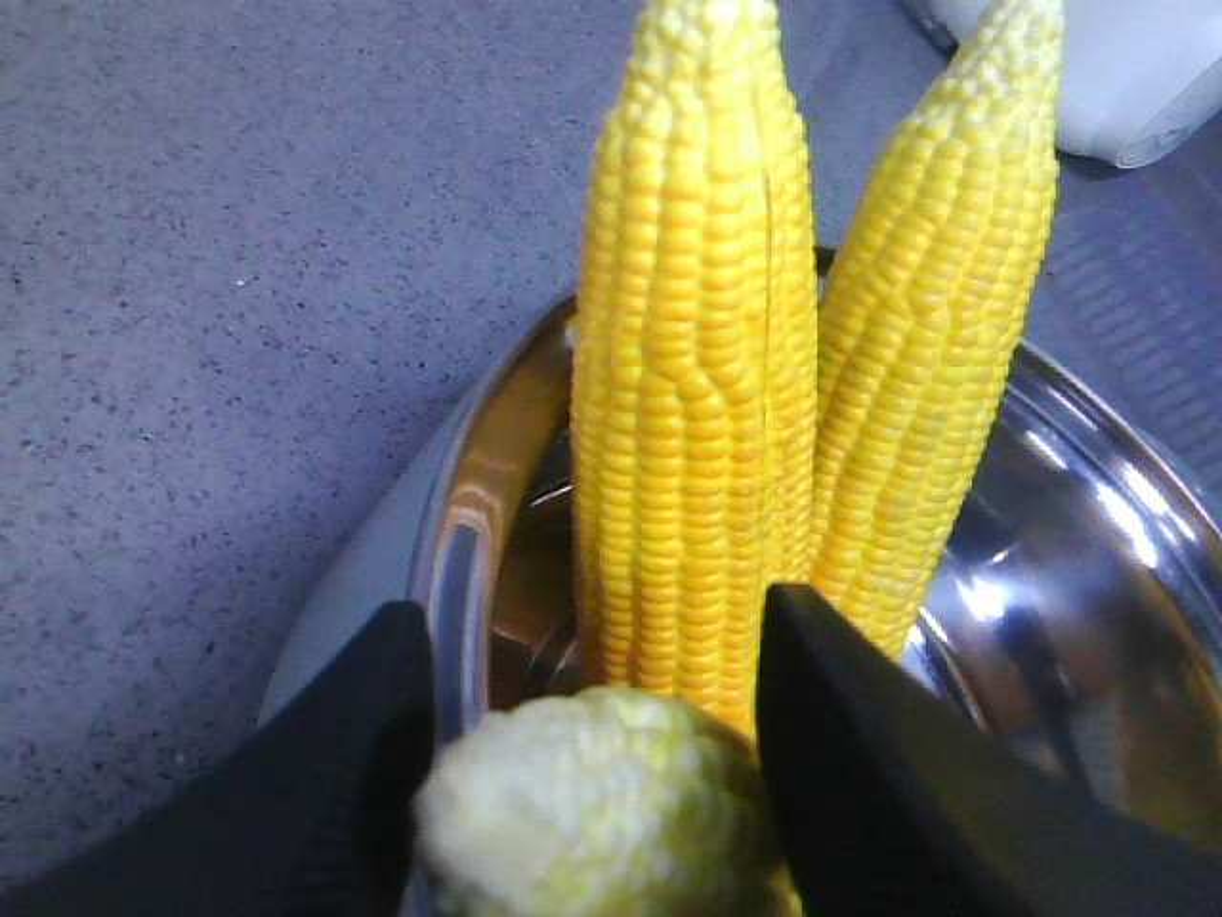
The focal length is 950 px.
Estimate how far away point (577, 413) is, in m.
0.178
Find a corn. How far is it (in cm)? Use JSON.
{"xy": [936, 268], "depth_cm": 20.3}
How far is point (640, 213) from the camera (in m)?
0.153
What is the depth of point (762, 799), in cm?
10.5
